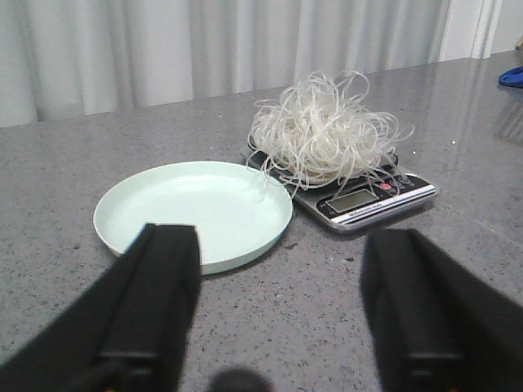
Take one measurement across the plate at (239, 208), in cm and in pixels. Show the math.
True span ≈ 18.1 cm
Opposite edges: (106, 193), (281, 232)
Apparent span = √((281 - 106)² + (232 - 193)²) = 179 px
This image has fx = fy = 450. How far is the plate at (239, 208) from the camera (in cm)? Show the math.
Depth = focal length · true span / apparent span = 450 · 18.1 / 179 = 45.5 cm
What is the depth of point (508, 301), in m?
0.08
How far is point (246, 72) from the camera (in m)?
0.85
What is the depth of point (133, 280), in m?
0.09
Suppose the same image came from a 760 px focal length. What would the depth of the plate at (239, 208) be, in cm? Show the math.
Depth = focal length · true span / apparent span = 760 · 18.1 / 179 = 76.8 cm
